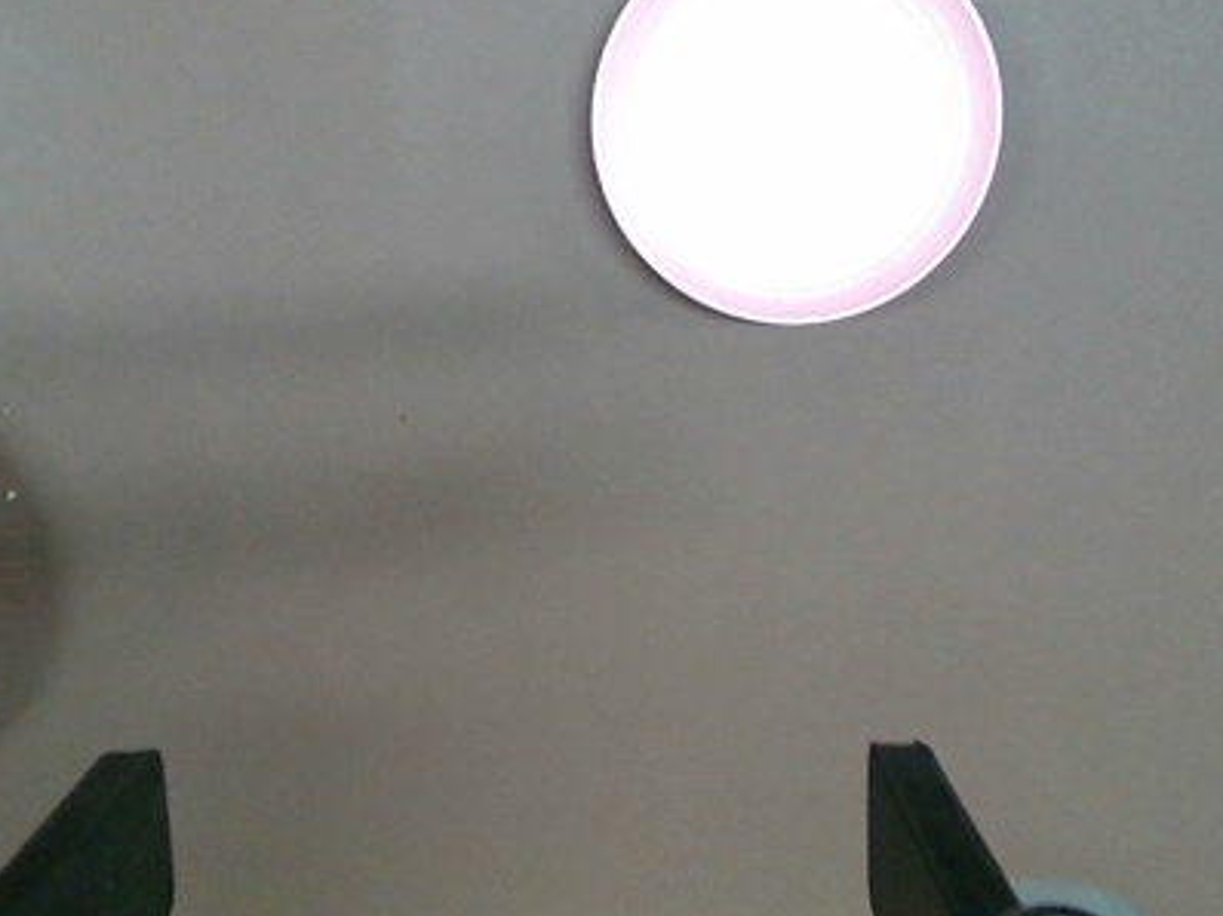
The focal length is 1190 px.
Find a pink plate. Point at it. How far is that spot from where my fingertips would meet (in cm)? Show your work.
Where the fingertips would meet: pixel (519, 766), depth ≈ 16.4 cm
Pink plate: pixel (797, 75), depth ≈ 58.1 cm
Ahead = object depth - fingertip depth = 58.1 - 16.4 = 41.7 cm
Right of the fingertips ≈ 10.8 cm
Down from the fingertips ≈ -18.6 cm
Straight-line distance = sqrt(ahead^2 + right^2 + down^2) = sqrt(41.7^2 + 10.8^2 + (-18.6)^2) = 46.9 cm
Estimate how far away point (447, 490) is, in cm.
62.4
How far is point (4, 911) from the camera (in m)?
0.114
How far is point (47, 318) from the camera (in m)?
0.614
